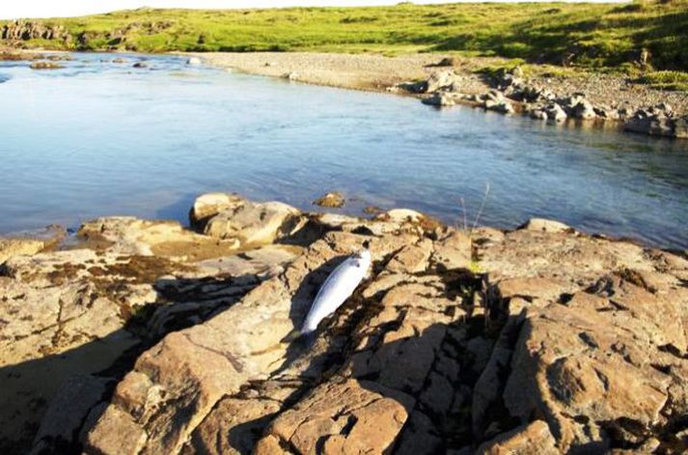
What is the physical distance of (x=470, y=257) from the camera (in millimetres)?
10383

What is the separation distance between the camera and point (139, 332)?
36.0 feet

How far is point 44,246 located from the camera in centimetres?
1599

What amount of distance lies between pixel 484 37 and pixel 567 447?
75417mm

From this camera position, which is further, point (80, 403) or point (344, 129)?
point (344, 129)

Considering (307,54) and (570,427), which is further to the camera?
(307,54)

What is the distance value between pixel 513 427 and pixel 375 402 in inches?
58.8

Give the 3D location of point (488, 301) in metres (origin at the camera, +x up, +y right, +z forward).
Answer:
(-1.02, 1.98, 8.34)

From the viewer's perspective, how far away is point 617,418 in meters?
5.38

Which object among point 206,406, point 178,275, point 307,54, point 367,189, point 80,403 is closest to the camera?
point 206,406

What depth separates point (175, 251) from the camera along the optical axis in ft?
49.9

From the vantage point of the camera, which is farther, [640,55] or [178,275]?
[640,55]

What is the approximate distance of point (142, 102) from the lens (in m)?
41.3

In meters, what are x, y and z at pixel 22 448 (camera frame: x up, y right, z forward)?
(-3.04, -4.42, 8.38)

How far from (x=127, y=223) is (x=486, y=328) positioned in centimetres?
1202

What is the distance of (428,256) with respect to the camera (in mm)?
10164

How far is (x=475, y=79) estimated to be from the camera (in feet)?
169

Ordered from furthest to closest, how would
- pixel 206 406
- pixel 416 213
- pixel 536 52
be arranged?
pixel 536 52 > pixel 416 213 > pixel 206 406

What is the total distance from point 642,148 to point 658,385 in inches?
1093

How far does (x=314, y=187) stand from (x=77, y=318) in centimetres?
1282

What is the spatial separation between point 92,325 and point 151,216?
879 centimetres

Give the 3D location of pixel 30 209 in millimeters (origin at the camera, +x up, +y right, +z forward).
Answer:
(586, -10021, 19469)

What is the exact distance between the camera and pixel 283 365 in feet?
26.0
